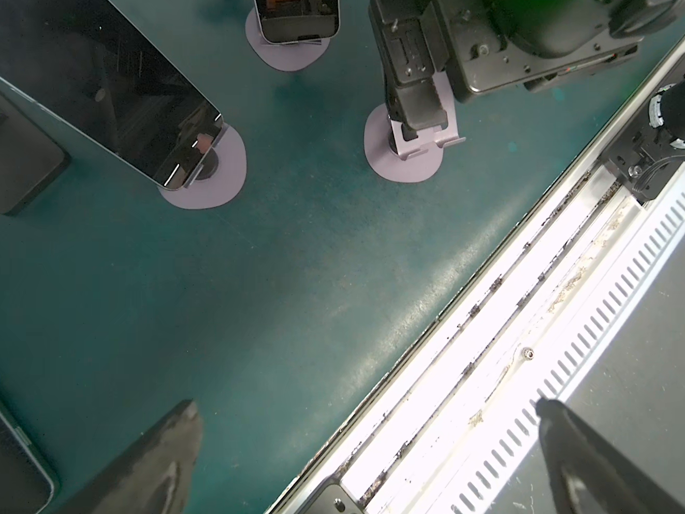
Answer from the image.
Operator: I'm trying to figure out if the surface at <387, 11> or the empty stand at <414, 142> is closer to the camera. Which? Reply in plain English.
Robot: In the comparison between the surface at <387, 11> and the empty stand at <414, 142>, the closer to the camera is the surface at <387, 11>.
Operator: How far away does the surface at <311, 277> sit from the point where this was shot in mm? Reply in plain English.
Robot: The camera sees the surface at <311, 277> at a depth of 328 millimeters.
Operator: Where along the depth axis is the surface at <274, 314>, counting from the camera in mm? Reply in plain English.
Robot: The depth of the surface at <274, 314> is 324 millimeters.
Operator: What's the depth to the surface at <217, 436> in mm? Reply in plain English.
Robot: From the viewpoint of this photo, the surface at <217, 436> is 313 millimeters away.
Operator: The surface at <406, 51> closer than the surface at <6, 479>? Yes or no?
Robot: Yes.
Operator: Estimate the true distance between the empty stand at <414, 142> and the surface at <526, 411>. Use mm. Reply in plain English.
Robot: The 3D distance between the empty stand at <414, 142> and the surface at <526, 411> comes to 251 millimeters.
Operator: The surface at <526, 411> is how far from the camera in mm? Reply in plain English.
Robot: The camera's distance to the surface at <526, 411> comes out to 321 millimeters.
